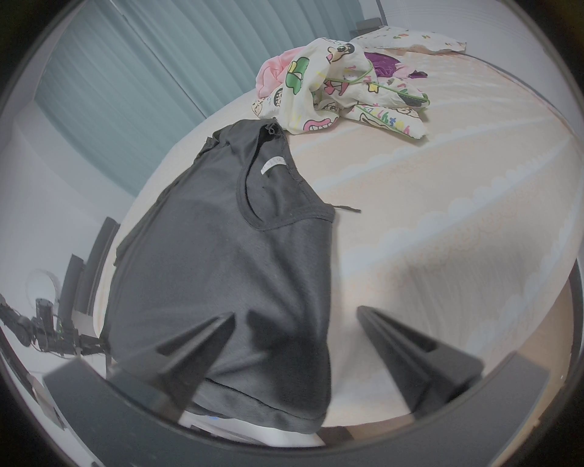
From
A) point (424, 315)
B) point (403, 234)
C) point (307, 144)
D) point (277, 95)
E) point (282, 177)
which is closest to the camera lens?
point (424, 315)

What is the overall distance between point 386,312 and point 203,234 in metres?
0.19

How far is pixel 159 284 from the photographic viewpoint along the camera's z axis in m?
0.17

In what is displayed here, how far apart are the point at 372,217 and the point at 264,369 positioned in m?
0.12

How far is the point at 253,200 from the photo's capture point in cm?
16.7

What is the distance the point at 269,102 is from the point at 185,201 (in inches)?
8.97

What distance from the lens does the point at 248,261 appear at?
0.412ft

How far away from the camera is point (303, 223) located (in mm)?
121

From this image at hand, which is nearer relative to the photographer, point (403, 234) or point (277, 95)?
point (403, 234)

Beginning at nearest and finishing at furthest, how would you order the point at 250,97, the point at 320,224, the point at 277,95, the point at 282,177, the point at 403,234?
the point at 403,234
the point at 320,224
the point at 282,177
the point at 277,95
the point at 250,97

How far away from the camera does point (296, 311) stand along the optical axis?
0.09 metres

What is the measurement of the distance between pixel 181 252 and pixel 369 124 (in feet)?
0.95

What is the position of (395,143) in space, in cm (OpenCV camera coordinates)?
(10.4, -9.0, 12.7)

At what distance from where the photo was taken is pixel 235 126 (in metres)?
0.27

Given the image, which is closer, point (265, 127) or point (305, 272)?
point (305, 272)

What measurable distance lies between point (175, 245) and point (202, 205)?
7.0cm

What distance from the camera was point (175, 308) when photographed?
0.450 ft

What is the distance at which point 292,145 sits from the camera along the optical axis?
0.19 metres

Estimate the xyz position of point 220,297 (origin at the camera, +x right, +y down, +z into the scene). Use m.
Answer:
(-0.060, 0.053, 0.121)

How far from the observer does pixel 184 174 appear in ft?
1.05

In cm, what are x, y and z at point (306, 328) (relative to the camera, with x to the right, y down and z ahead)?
(0.9, 5.3, 8.0)

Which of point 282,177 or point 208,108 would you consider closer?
point 282,177

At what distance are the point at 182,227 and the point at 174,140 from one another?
5.957 ft
